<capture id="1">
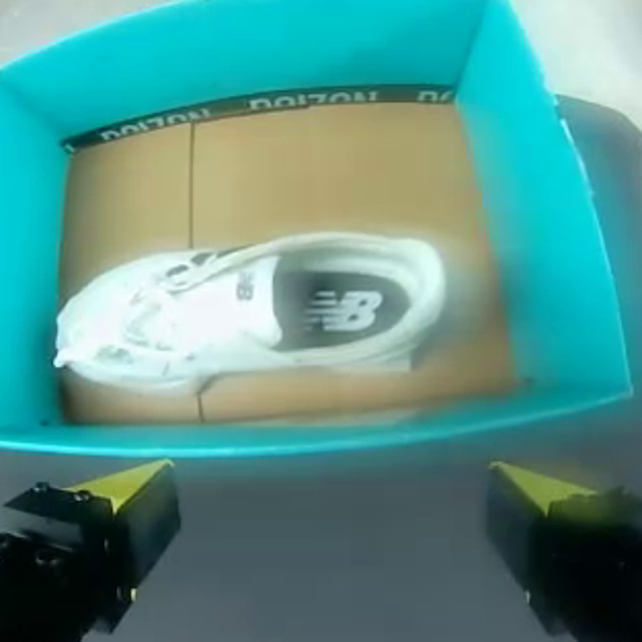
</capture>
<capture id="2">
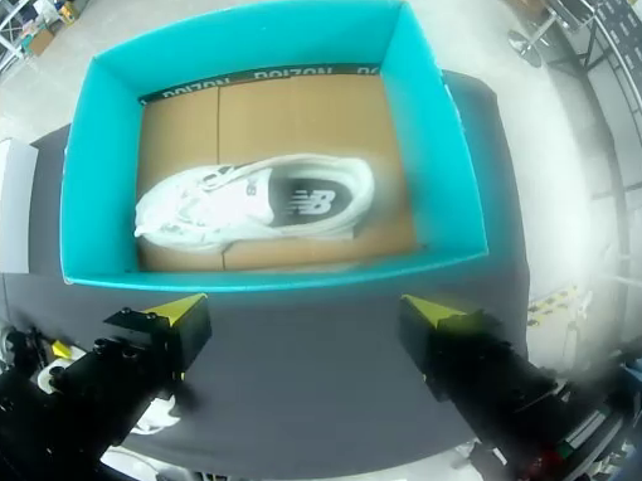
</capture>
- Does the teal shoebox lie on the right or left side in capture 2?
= left
